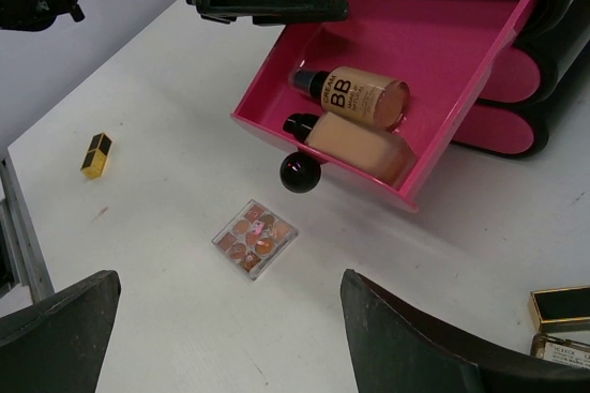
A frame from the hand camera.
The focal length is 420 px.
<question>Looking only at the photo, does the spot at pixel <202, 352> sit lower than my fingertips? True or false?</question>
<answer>True</answer>
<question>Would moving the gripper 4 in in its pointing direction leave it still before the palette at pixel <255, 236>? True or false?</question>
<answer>True</answer>
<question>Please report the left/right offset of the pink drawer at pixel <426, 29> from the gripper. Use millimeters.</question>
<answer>135 mm to the right</answer>
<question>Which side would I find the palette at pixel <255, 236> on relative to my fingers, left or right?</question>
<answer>Right</answer>
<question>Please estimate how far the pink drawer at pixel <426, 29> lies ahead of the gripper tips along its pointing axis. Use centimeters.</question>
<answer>22.5 cm</answer>
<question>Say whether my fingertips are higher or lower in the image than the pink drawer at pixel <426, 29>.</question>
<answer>Lower</answer>
